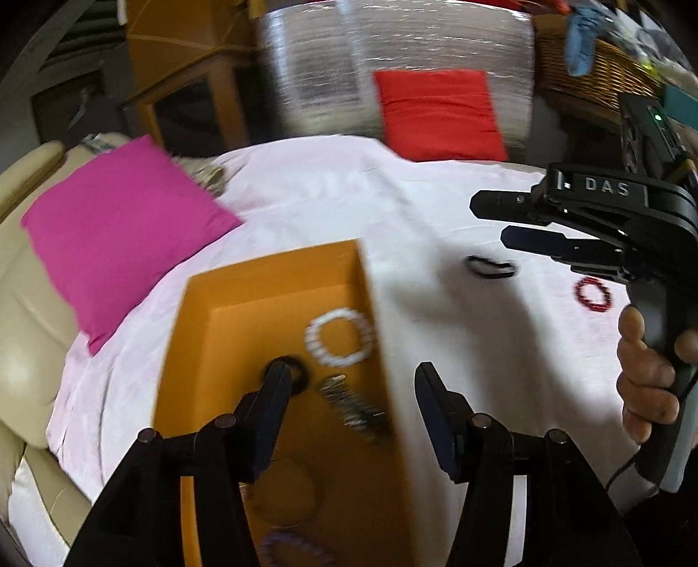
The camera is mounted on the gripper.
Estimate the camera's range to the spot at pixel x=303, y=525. about 150 mm
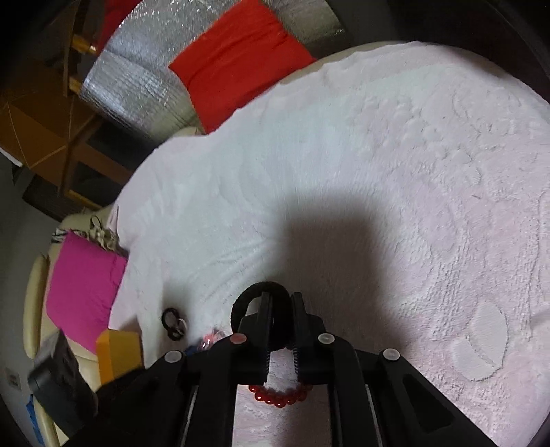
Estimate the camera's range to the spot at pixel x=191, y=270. about 259 mm
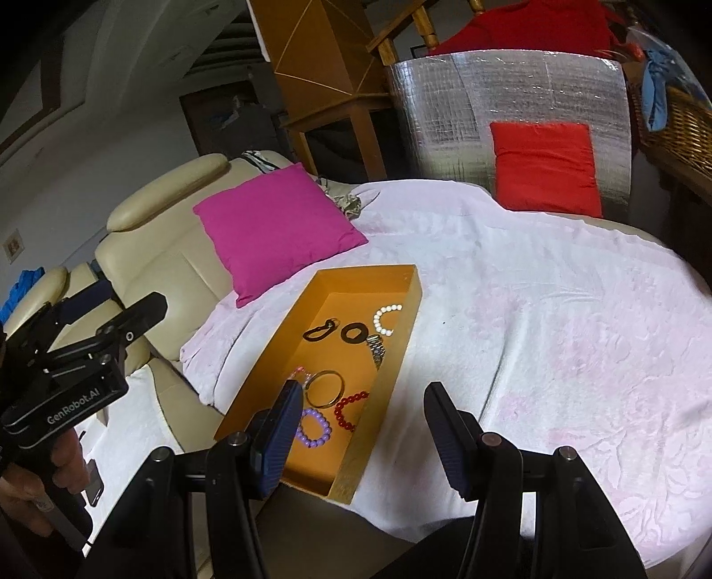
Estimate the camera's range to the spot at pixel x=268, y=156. about 1038 mm
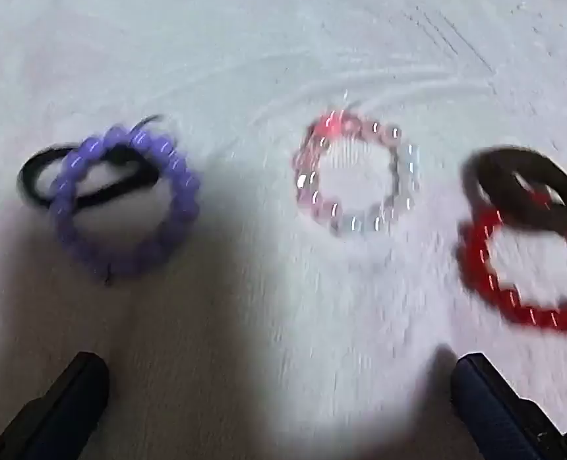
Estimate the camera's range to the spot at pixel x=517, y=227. about 126 mm
